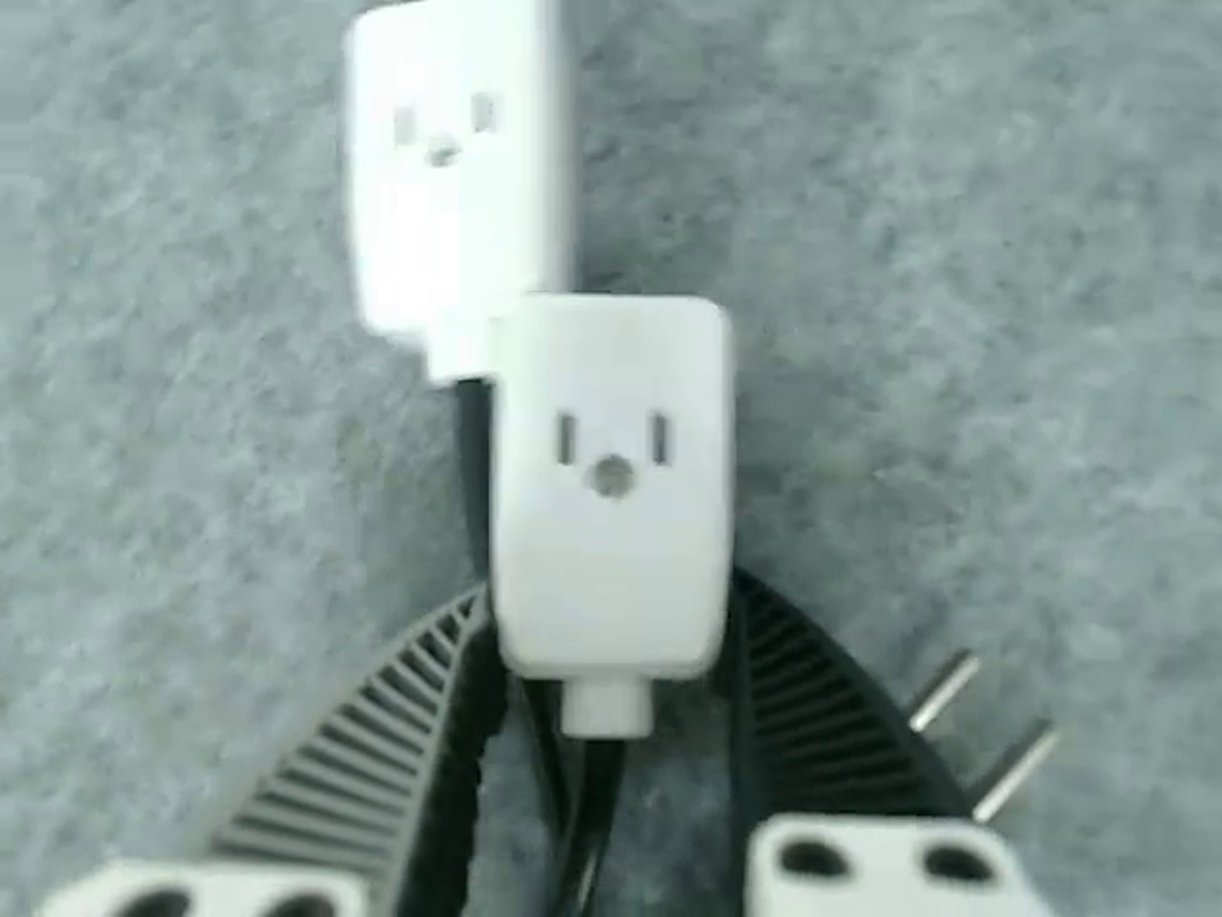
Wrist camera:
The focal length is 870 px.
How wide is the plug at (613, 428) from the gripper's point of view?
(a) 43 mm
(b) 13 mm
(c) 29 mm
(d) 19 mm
c
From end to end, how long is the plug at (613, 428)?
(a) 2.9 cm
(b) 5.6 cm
b
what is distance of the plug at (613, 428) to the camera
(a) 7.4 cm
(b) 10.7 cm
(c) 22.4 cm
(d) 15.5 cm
b
